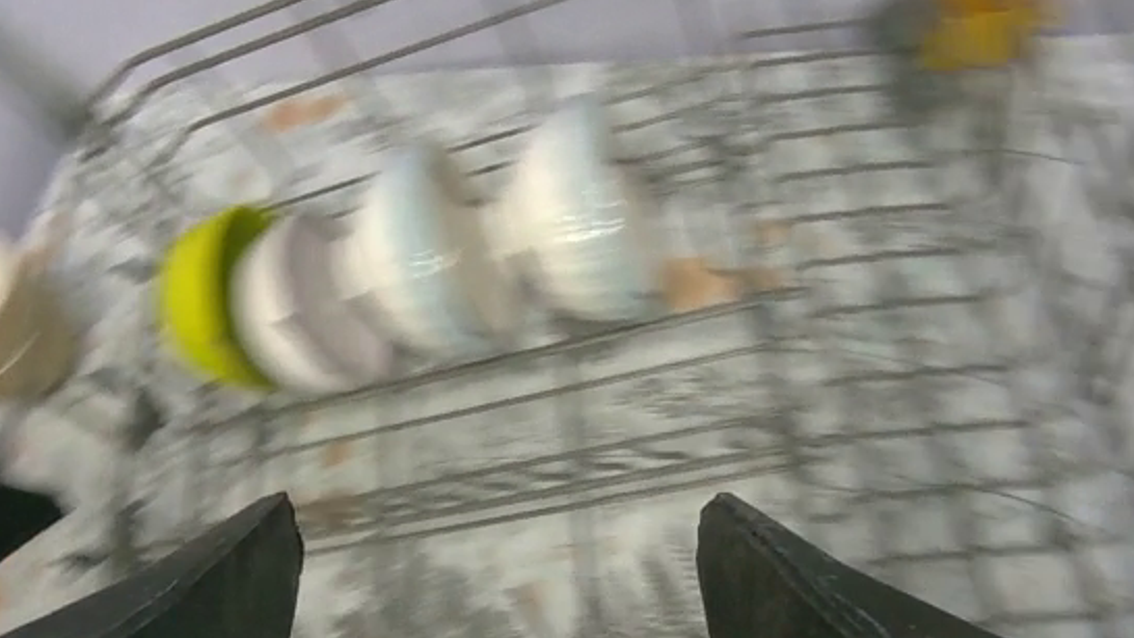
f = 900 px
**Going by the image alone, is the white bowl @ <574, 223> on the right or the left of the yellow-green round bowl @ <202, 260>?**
right

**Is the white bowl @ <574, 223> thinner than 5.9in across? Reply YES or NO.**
YES

